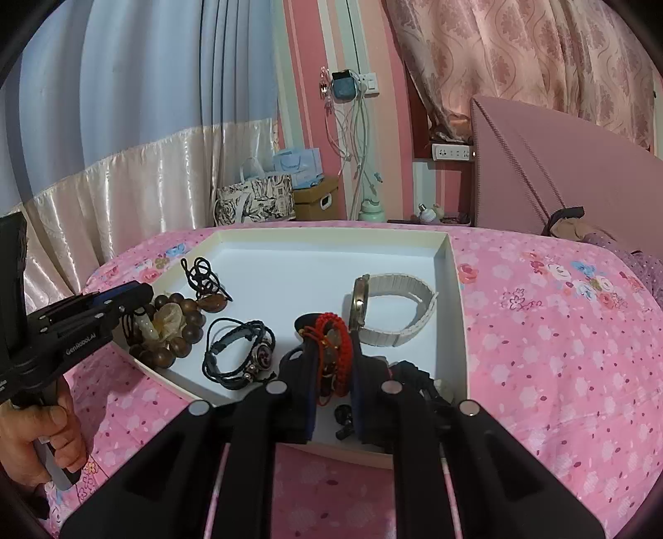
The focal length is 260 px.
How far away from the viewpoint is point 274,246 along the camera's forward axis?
0.351m

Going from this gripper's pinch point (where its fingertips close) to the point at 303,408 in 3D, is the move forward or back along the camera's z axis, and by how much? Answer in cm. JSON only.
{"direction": "back", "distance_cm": 5.8}

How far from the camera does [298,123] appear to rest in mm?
945

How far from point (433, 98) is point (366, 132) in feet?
0.987

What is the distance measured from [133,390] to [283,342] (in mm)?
159

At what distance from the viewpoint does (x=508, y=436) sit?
4.7 centimetres

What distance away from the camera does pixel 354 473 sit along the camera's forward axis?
11.2 cm

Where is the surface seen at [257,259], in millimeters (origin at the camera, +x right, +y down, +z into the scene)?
(-102, -17, 341)

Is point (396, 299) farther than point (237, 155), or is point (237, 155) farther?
point (237, 155)

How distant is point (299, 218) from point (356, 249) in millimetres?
574

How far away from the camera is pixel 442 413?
0.221 ft

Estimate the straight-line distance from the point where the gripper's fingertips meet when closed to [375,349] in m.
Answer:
0.074

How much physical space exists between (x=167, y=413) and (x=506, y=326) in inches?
11.43

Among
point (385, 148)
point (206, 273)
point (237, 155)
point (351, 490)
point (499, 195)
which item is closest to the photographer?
point (351, 490)

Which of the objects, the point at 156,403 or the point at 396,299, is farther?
the point at 396,299

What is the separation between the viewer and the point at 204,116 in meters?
0.531

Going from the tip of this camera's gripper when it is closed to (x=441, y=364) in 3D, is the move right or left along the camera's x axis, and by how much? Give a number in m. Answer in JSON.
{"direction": "right", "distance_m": 0.078}

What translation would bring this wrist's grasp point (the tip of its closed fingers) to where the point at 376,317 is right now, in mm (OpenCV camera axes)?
(38, 4, 92)

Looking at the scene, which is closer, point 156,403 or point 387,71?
point 156,403

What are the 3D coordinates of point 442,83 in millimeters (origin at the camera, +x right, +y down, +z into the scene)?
(403, -687, 676)

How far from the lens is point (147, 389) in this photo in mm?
167

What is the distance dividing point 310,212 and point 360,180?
0.299 metres

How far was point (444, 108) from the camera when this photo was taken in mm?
724

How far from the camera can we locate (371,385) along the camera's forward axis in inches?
3.18

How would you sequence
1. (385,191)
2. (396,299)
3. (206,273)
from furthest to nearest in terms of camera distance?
1. (385,191)
2. (206,273)
3. (396,299)

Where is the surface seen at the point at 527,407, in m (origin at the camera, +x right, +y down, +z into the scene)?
(0.132, 0.091, 0.115)

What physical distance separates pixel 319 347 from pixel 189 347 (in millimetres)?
163
